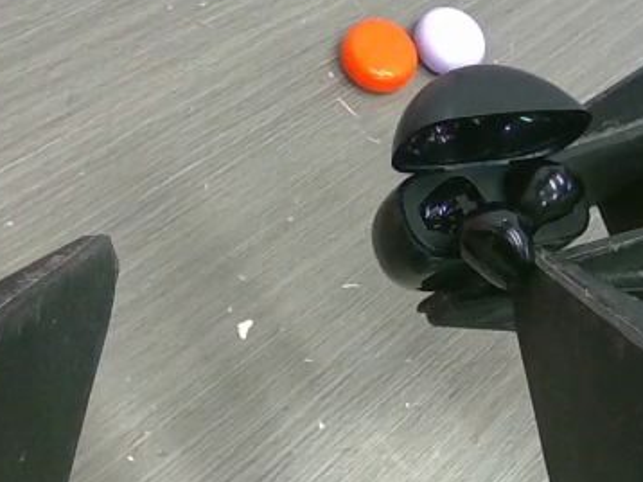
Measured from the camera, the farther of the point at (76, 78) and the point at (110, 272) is the point at (76, 78).
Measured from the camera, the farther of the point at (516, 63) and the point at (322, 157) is the point at (516, 63).
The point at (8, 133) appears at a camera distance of 37 centimetres.
